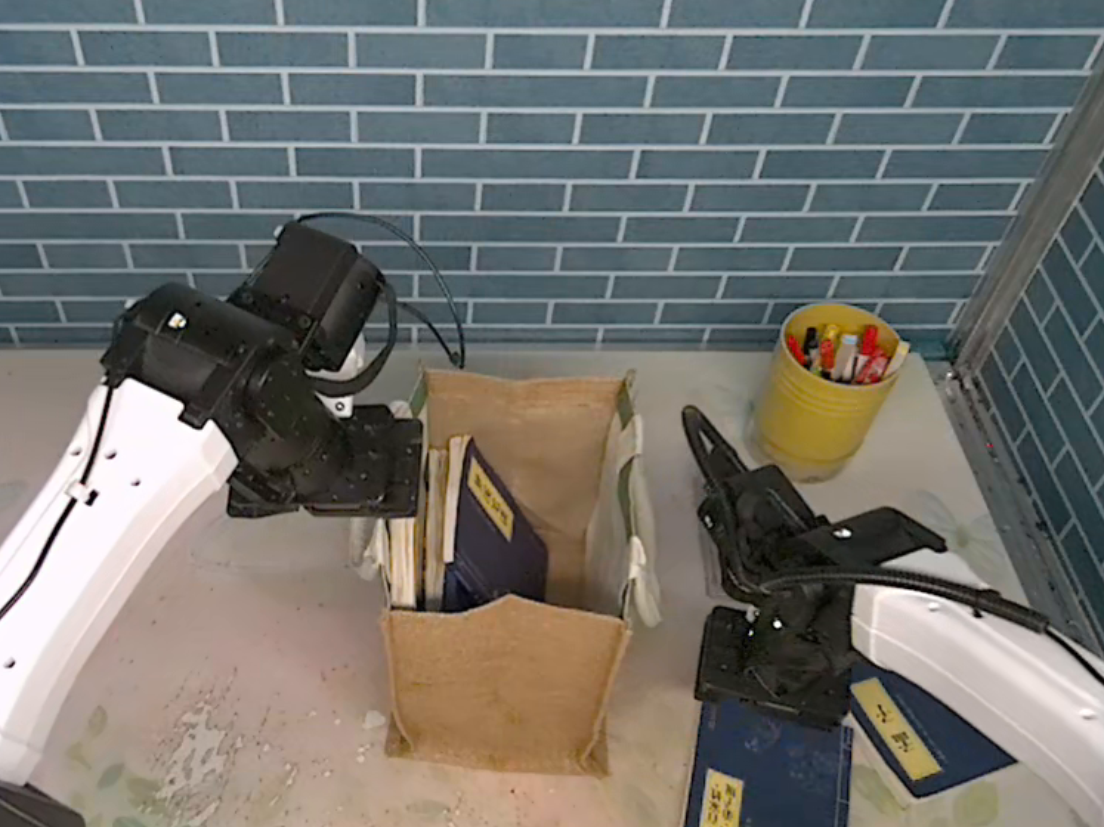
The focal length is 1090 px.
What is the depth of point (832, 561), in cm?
61.5
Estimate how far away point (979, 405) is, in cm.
125.9
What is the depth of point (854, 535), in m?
0.64
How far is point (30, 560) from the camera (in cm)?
47.3
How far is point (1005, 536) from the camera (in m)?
1.10
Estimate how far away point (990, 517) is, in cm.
110.3
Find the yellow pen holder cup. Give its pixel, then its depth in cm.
(835, 365), 106.5 cm
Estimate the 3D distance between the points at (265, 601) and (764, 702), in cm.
46.9
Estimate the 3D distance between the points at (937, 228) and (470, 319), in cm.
50.6
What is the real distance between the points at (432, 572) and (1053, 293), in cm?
74.1
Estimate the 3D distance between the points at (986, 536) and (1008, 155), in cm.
37.9
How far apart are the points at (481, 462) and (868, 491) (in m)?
0.44
